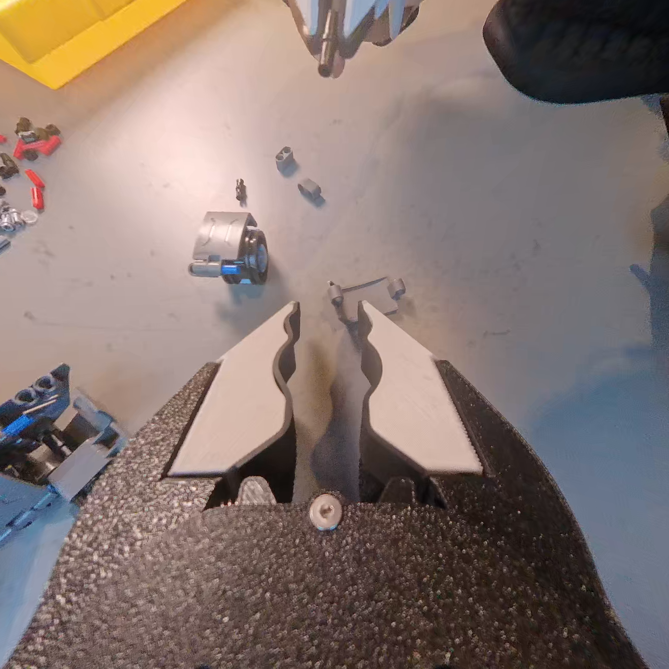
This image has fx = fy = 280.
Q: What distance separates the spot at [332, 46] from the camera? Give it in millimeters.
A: From the lens, the spot at [332, 46] is about 89mm away.
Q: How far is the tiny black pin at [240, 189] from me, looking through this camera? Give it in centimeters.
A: The camera is separated from the tiny black pin at [240, 189] by 19.1cm.
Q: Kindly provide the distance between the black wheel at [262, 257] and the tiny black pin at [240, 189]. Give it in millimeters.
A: The distance separating the black wheel at [262, 257] and the tiny black pin at [240, 189] is roughly 68mm.
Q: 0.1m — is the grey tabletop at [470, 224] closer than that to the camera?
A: nope
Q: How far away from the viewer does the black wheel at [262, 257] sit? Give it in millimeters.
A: In camera coordinates, the black wheel at [262, 257] has a depth of 159mm.
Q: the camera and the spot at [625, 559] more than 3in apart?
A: yep
